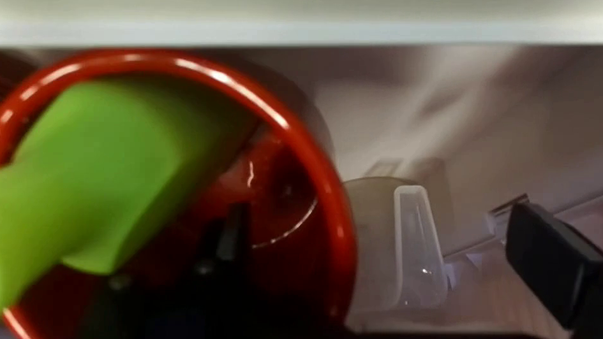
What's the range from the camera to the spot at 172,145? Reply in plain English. The camera is separated from the spot at 172,145 by 10.8 cm.
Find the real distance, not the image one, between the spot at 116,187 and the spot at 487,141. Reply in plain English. The real-world distance between the spot at 116,187 and the spot at 487,141 is approximately 20.1 cm.
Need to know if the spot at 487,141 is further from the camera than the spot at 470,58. Yes.
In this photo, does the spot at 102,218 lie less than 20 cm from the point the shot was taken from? Yes.
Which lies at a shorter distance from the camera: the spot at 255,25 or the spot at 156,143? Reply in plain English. Out of the spot at 255,25 and the spot at 156,143, closest to the camera is the spot at 255,25.
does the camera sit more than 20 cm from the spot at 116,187 No.
